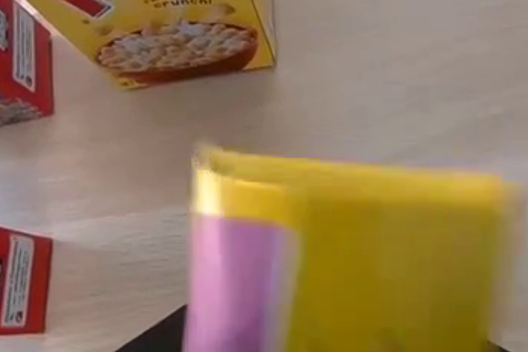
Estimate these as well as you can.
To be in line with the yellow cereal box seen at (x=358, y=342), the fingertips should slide 0.2 centimetres to the right.
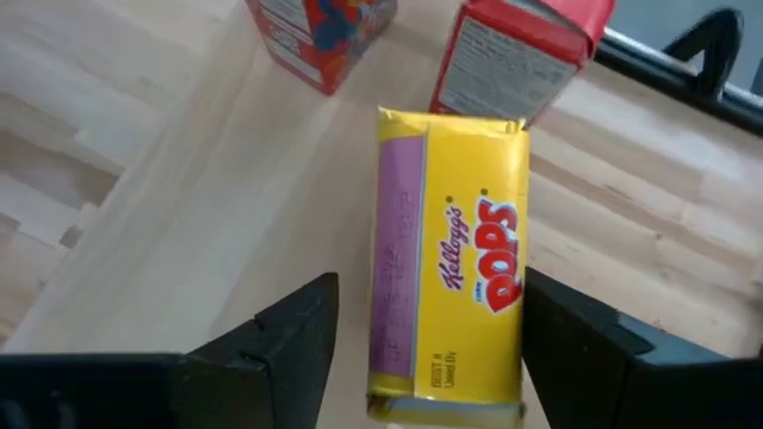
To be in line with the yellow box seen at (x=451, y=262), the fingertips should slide 0.3 centimetres to the right.
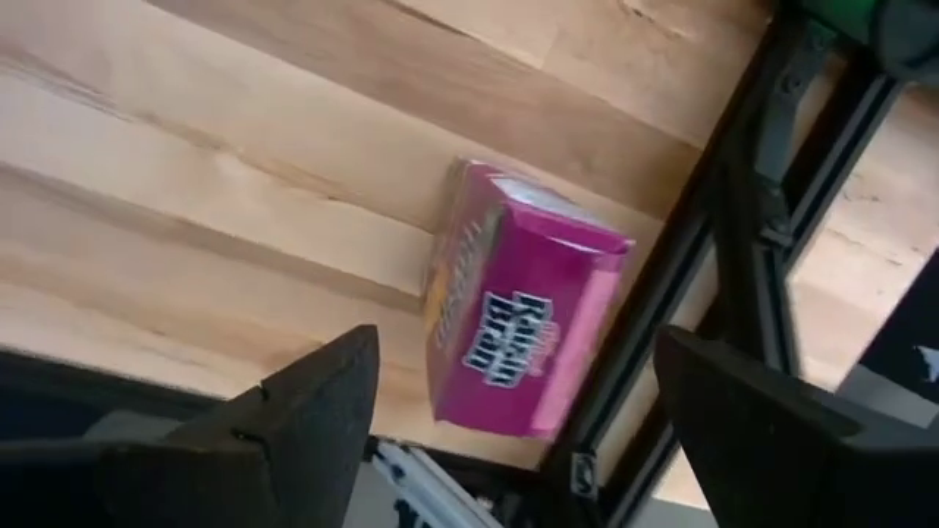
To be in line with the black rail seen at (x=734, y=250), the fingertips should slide 10.5 centimetres to the right.
